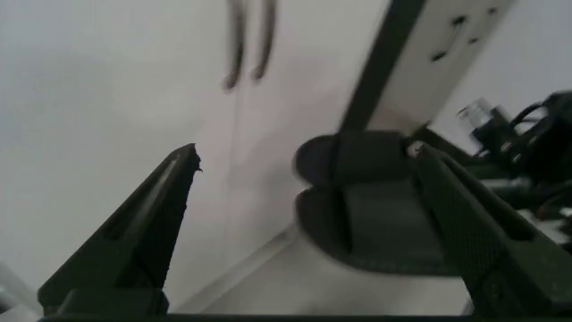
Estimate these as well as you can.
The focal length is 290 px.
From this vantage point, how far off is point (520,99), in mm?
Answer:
885 mm
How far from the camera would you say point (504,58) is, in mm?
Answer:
880 mm
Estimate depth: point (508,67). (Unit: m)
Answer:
0.881 m
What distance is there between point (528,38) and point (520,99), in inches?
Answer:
7.0 in
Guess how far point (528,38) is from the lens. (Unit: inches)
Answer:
32.3 in
